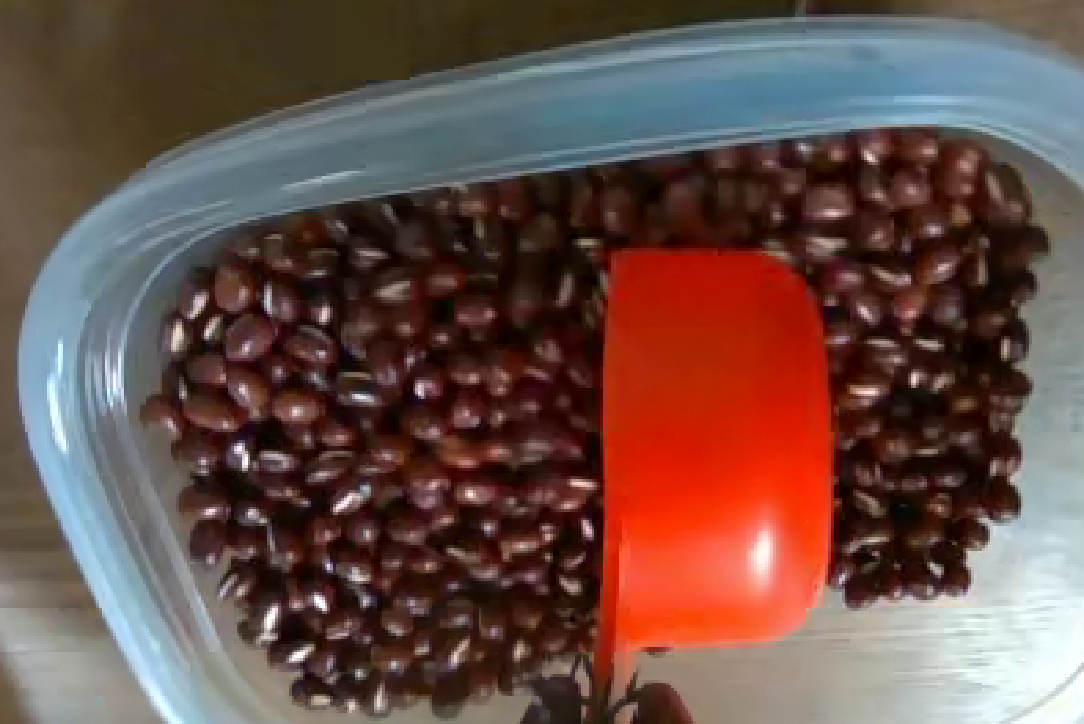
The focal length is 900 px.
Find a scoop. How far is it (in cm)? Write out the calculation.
Position in the image: (719, 400)
Edges: (713, 644), (721, 251)
Apparent span = √((721 − 713)² + (644 − 251)²) = 393 px
True span ≈ 5.5 cm
Distance from the camera = focal length × true span / apparent span = 900 × 5.5 / 393 = 12.6 cm
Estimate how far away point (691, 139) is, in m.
0.105
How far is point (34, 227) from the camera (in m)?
0.194
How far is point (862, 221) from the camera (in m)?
0.127
